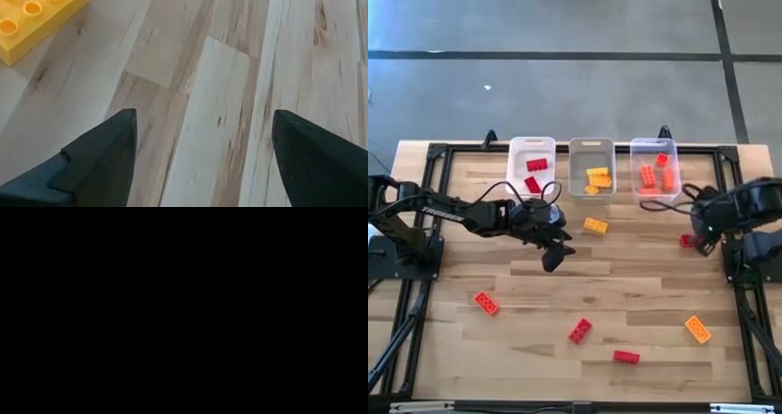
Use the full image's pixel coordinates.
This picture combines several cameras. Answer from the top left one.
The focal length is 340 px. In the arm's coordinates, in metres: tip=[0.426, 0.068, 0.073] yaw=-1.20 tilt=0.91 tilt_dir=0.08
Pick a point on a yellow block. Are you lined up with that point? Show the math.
Yellow block: at (26, 4)
Spot straight below the gripper: (144, 178)
Error right in the picture: about -0.074 m
Error up in the picture: about 0.076 m
Picture right, in the arm's axes = (cos(yaw), sin(yaw)) = (cos(-1.20), sin(-1.20)) = (0.362, -0.932)
Picture up, in the arm's axes = (-sin(yaw), cos(yaw)) = (0.932, 0.362)
Move = error right * picture right + error up * picture up = -0.074 * (0.362, -0.932) + 0.076 * (0.932, 0.362) = (0.044, 0.096) m
Goal = tip + move = (0.426, 0.068) + (0.044, 0.096) = (0.470, 0.164) m
Length of the move = sqrt(0.044^2 + 0.096^2) = 0.106 m
Lined up (within 0.02 m)? 0.106 >= 0.02, so no
